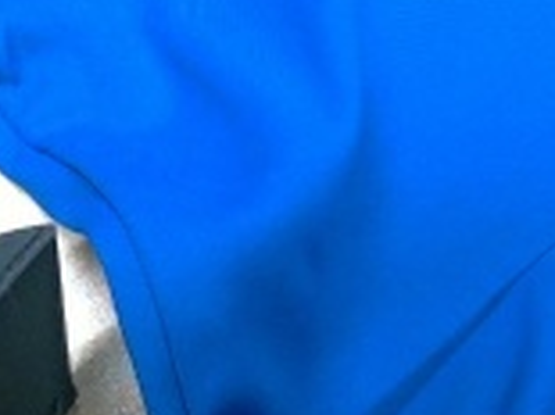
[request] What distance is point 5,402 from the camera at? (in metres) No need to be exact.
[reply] Roughly 0.08 m from the viewpoint.
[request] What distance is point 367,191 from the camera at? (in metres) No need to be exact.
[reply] Roughly 0.10 m from the viewpoint.
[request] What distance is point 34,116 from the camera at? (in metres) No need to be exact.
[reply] Roughly 0.12 m from the viewpoint.
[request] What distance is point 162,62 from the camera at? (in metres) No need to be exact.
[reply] Roughly 0.12 m from the viewpoint.
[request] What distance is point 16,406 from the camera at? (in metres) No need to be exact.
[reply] Roughly 0.08 m from the viewpoint.
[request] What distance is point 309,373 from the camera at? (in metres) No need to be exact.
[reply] Roughly 0.09 m from the viewpoint.
